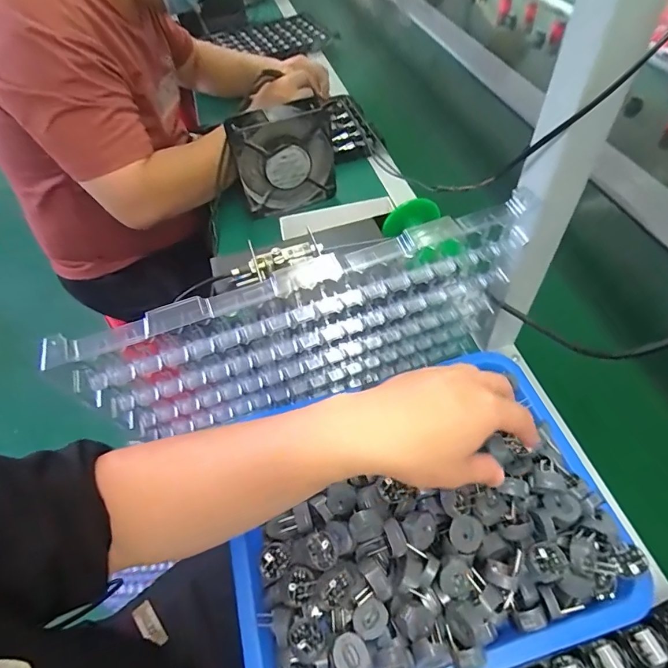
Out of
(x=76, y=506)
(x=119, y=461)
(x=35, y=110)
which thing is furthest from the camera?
(x=35, y=110)

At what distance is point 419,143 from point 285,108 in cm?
118.5

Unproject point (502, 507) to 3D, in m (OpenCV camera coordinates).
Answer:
(0.141, 0.145, 0.364)

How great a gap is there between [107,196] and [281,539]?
1.731 feet

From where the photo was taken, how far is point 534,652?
0.33 metres

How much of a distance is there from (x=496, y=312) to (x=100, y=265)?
0.73 metres

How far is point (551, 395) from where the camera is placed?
1.29 m

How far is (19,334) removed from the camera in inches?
64.16

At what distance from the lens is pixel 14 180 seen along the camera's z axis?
0.73 metres

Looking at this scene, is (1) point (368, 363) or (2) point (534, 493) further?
(1) point (368, 363)

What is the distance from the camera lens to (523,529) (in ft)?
1.15

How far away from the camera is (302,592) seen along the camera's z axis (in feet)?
1.18

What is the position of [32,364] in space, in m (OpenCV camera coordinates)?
(-1.158, 0.117, 1.674)

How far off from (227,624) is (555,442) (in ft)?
1.45

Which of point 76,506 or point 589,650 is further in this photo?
point 589,650

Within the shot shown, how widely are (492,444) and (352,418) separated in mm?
145

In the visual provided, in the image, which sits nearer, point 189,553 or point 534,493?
point 189,553

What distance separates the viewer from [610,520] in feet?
1.19

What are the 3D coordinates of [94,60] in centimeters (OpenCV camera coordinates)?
(-31.7, -36.1, 57.6)

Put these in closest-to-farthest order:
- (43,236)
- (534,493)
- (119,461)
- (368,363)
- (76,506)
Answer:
(76,506)
(119,461)
(534,493)
(368,363)
(43,236)

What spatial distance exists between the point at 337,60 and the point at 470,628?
1.33 metres

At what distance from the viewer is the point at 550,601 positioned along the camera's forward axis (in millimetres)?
344

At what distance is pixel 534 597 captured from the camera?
35.2cm
